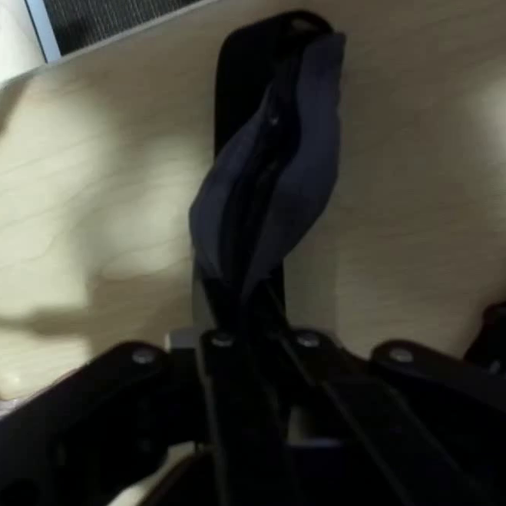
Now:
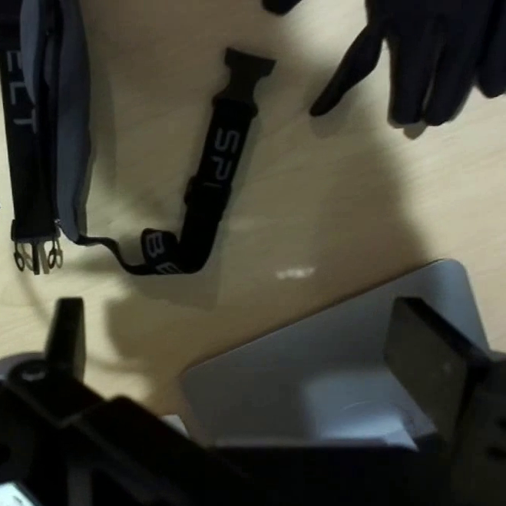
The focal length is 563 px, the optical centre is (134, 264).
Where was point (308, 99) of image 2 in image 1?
out of view
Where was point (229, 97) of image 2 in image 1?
out of view
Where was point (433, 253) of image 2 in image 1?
out of view
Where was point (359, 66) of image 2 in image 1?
out of view
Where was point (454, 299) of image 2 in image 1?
out of view
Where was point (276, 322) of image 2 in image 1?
out of view
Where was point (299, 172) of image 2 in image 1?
out of view
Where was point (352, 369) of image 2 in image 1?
out of view
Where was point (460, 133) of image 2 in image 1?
out of view
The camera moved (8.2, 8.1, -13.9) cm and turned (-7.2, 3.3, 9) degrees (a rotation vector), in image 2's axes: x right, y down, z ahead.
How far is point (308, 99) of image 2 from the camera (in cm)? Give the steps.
Same point in image 1: out of view, so can't triangulate
Depth by eye: about 39.3 cm
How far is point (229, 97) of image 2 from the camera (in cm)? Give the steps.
Same point in image 1: out of view, so can't triangulate
Depth by eye: about 38.5 cm
